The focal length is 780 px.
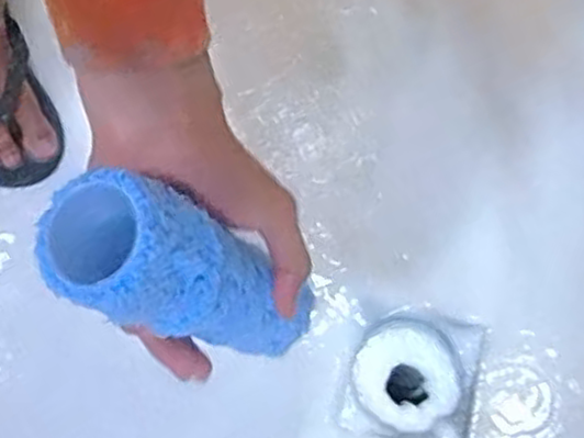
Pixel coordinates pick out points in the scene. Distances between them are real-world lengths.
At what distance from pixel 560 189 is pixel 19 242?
1.669 ft

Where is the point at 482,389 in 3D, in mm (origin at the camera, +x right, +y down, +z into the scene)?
(165, 148, 696)

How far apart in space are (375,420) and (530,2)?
1.495 ft

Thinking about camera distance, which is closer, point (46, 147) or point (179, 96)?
point (179, 96)

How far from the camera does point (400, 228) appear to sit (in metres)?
0.74

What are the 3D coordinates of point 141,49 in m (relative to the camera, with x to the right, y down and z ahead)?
(-0.062, -0.069, 0.319)

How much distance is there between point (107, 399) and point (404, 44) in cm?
45.5

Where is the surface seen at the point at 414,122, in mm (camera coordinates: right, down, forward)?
(119, -94, 785)

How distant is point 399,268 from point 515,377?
0.446ft

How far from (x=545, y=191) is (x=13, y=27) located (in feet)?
1.73

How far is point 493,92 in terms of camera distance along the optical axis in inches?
31.06

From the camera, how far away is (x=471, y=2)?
32.81 inches

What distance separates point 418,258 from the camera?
732 millimetres

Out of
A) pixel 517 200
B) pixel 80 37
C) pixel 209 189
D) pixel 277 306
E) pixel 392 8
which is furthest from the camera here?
pixel 392 8

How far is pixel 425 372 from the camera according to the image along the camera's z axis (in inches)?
27.94

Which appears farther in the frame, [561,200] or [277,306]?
[561,200]

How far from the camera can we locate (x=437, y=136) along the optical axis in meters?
0.78

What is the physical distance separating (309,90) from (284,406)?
0.31 m

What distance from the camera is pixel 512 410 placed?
2.260ft

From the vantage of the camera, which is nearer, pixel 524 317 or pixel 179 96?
pixel 179 96

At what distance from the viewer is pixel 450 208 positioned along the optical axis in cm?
75.2

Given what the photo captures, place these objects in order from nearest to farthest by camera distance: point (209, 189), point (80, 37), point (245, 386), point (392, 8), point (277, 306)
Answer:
point (80, 37), point (209, 189), point (277, 306), point (245, 386), point (392, 8)

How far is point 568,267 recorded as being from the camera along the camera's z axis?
725mm
